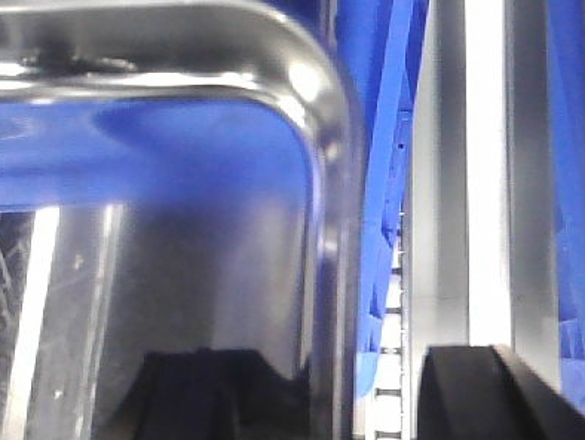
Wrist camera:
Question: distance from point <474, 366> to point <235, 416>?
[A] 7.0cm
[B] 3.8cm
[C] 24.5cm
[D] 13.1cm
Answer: B

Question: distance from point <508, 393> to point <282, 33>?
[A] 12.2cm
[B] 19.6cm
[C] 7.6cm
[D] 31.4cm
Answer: C

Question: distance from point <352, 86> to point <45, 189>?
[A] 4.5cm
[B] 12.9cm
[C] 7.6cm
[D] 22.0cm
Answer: C

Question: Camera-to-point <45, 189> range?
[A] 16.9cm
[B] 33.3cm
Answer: A

